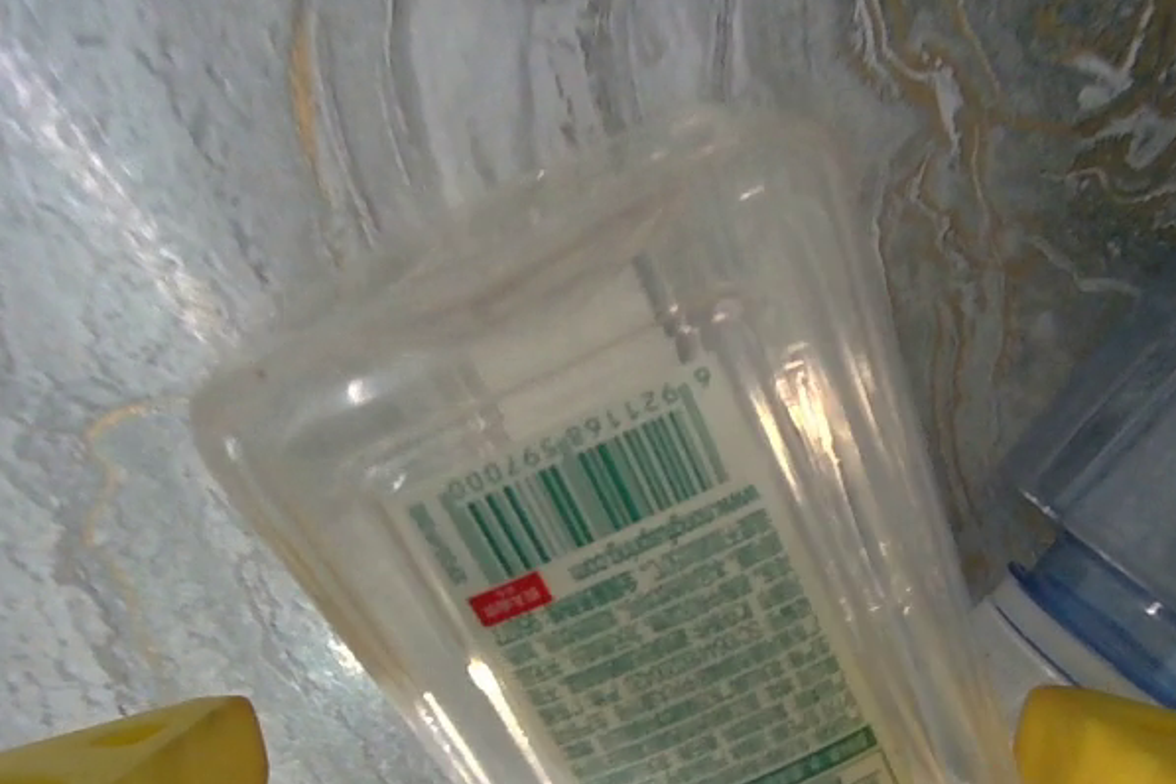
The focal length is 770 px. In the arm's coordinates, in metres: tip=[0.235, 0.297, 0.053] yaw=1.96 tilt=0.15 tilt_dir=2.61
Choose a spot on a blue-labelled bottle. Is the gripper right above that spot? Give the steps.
Blue-labelled bottle: pixel (1163, 536)
Where the gripper would land: (611, 573)
Offset right in the picture ≈ 0.067 m
Offset up in the picture ≈ 0.020 m
Picture right, in the arm's axes = (cos(yaw), sin(yaw)) = (cos(1.96), sin(1.96)) = (-0.379, 0.925)
Picture up, in the arm's axes = (-sin(yaw), cos(yaw)) = (-0.925, -0.379)
Move = offset right × picture right + offset up × picture up = 0.067 × (-0.379, 0.925) + 0.020 × (-0.925, -0.379) = (-0.044, 0.054) m
New position = tip + move = (0.235, 0.297) + (-0.044, 0.054) = (0.191, 0.351) m
Distance to move = √((-0.044)² + 0.054²) = 0.070 m
Lined up (within 0.02 m)? 0.070 ≥ 0.02, so no
